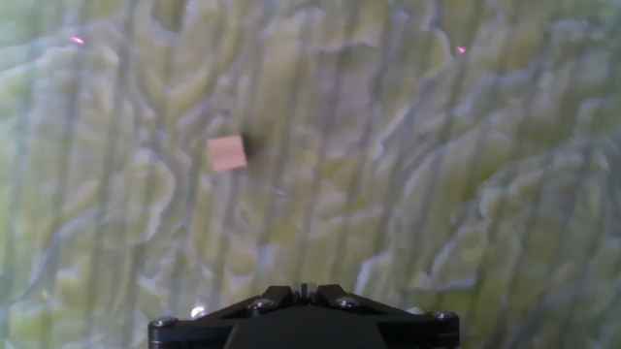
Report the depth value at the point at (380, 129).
43.9cm
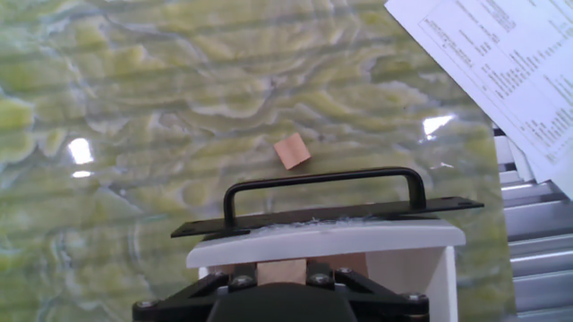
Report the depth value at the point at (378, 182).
44.8cm
